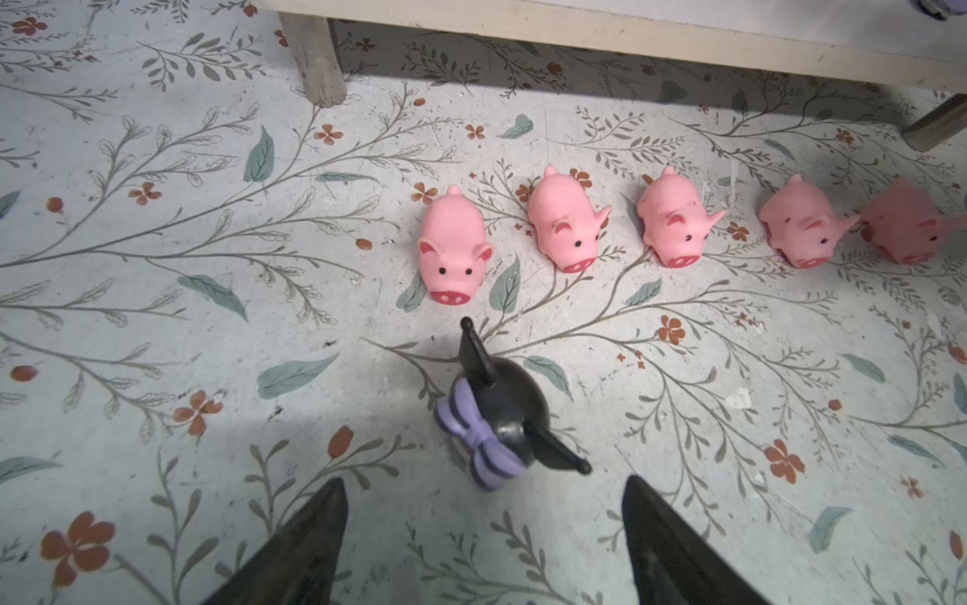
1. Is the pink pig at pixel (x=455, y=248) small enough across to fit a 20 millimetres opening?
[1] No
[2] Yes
1
